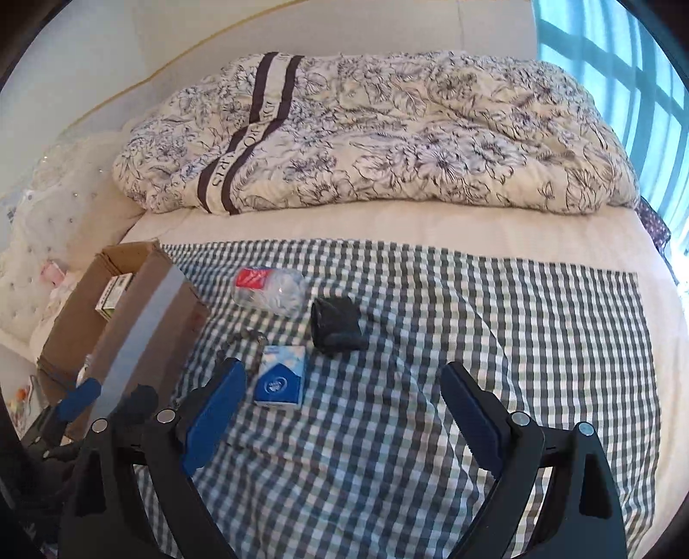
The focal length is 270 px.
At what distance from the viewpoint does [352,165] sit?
1.436 feet

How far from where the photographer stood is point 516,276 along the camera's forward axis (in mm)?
296

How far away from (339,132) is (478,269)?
464mm

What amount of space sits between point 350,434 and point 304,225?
14.37 inches

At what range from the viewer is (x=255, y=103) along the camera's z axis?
2.078ft

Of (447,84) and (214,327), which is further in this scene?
(447,84)

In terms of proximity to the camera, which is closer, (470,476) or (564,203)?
(470,476)

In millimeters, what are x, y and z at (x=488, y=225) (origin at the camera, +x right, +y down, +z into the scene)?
(235, -104, 380)

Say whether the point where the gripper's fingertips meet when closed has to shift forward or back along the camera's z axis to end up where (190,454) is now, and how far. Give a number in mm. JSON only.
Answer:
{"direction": "back", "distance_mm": 73}

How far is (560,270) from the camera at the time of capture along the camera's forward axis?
0.280m

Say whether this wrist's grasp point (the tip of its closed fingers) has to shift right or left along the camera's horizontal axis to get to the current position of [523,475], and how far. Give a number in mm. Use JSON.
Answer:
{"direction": "right", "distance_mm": 44}

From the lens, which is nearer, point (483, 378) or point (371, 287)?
point (483, 378)

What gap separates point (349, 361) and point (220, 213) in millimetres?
505

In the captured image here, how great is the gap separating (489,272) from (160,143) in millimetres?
990

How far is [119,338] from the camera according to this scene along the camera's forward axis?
8.49 inches

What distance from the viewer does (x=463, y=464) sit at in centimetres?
19.2

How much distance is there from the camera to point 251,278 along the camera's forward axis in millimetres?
328

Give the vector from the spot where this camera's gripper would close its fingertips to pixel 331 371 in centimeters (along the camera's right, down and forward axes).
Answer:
(-1.6, 5.7, 16.0)

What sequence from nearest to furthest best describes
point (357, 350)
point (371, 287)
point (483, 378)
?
point (483, 378), point (357, 350), point (371, 287)

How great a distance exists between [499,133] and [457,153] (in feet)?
0.435

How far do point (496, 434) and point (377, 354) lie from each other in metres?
0.229

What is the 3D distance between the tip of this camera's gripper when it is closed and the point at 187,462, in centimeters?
8.9

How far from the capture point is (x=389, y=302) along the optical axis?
333 millimetres

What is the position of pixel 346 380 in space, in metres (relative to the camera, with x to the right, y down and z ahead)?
(0.002, 0.101, 0.280)

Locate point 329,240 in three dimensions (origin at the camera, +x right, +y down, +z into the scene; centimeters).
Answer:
(-2.3, -7.7, 41.8)

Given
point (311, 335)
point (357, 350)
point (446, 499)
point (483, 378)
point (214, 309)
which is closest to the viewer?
point (446, 499)

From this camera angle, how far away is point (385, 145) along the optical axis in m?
0.438
